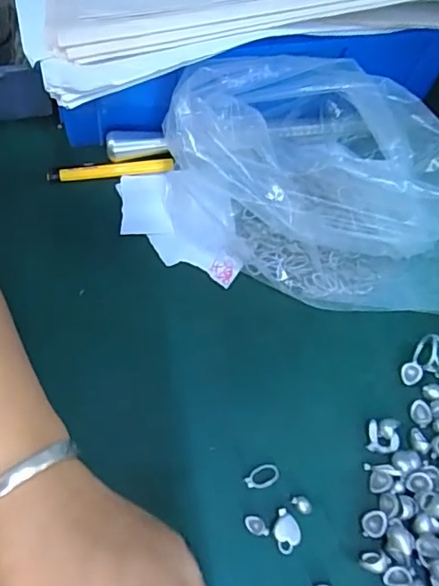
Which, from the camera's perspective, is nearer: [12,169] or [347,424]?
[347,424]

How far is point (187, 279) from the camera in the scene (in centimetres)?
34.0

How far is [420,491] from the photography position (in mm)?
295

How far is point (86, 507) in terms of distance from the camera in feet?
0.663

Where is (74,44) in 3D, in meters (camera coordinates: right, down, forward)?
(-0.083, -0.142, 0.277)

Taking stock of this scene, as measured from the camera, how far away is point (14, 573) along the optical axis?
18.5cm

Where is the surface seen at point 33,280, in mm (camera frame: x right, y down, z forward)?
(-119, -9, 318)

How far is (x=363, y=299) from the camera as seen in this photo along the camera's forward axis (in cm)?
34.6

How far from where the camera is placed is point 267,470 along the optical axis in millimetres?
292

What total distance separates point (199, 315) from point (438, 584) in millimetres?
172

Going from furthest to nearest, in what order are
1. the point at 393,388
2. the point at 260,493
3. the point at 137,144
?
the point at 137,144
the point at 393,388
the point at 260,493

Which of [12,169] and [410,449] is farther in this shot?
[12,169]

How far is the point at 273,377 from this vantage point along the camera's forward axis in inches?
12.74

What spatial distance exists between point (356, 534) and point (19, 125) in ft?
1.134

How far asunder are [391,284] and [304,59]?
14.8 cm

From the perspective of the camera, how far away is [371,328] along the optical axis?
1.116 feet

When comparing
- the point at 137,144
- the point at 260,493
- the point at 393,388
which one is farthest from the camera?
the point at 137,144

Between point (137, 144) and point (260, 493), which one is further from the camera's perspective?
point (137, 144)

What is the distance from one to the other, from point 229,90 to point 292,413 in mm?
197

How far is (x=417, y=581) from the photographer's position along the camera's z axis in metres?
0.278

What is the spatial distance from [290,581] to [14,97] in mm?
344

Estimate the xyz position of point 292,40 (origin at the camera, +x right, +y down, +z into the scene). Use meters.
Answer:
(0.042, -0.153, 0.316)

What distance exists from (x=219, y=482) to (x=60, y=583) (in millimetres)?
117
